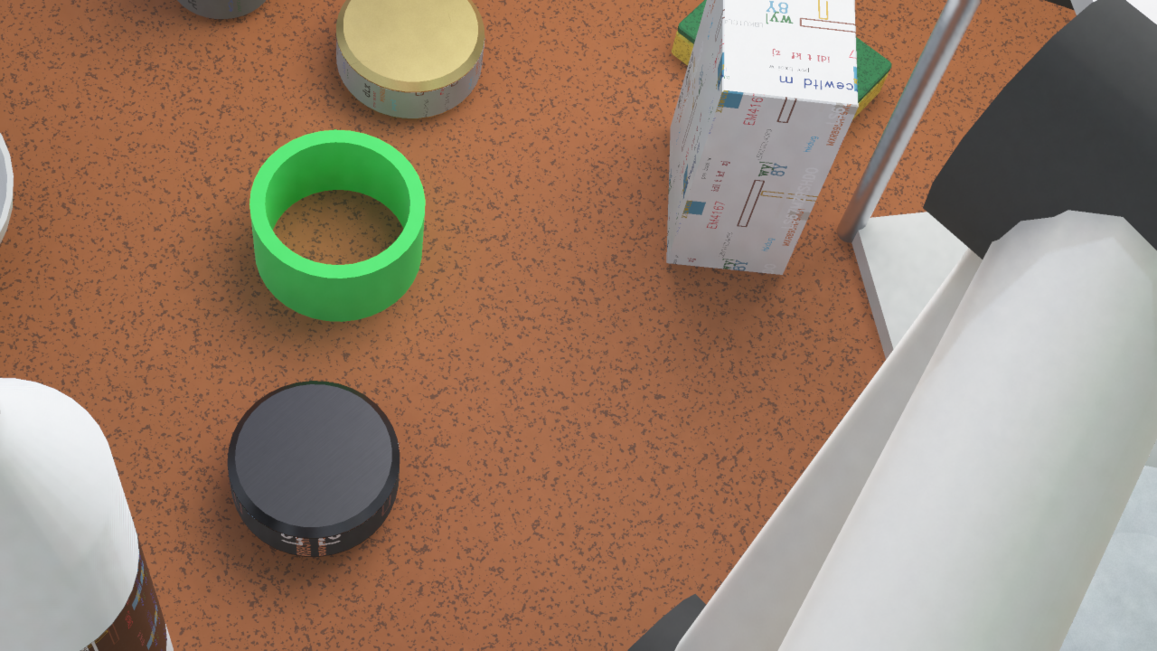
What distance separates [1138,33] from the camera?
0.40m

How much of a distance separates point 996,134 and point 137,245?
2.065 ft

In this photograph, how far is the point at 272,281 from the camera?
0.91 meters

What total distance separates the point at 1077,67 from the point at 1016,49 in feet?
2.30

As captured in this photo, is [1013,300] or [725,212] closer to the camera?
[1013,300]

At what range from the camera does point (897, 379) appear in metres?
0.47

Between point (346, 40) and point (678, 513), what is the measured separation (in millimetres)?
326

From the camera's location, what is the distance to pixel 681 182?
925 mm

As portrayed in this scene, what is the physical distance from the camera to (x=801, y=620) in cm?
36.7

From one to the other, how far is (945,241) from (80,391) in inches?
19.02

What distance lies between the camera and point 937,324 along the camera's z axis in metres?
0.45

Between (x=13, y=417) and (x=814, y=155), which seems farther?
(x=814, y=155)

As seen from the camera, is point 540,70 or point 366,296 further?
point 540,70

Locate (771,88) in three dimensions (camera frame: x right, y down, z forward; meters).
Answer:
(0.093, -0.114, 0.816)

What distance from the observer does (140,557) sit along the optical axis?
2.262 feet

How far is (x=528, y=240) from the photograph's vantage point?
3.132 ft

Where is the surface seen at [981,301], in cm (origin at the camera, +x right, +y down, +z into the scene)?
(9.2, -0.5, 38.8)

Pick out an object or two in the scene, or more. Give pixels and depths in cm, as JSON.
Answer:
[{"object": "can", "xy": [314, 468], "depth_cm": 83.9}]
